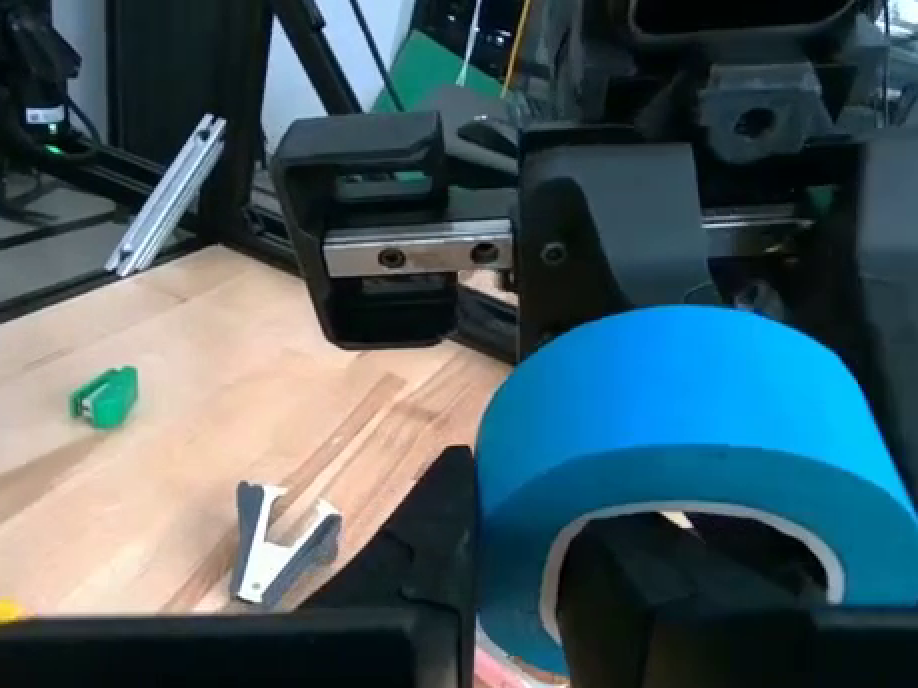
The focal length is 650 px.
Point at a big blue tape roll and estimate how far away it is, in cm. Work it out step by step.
Pixel: (685, 409)
Opposite edges: (482, 513), (881, 436)
Apparent size = √((881 - 482)² + (513 - 436)²) = 406 px
Real size ≈ 5.1 cm
Depth = focal length × real size / apparent size = 650 × 5.1 / 406 = 8.2 cm
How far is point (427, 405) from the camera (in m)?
0.451
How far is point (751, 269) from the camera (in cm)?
14.1
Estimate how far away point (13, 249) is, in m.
1.976
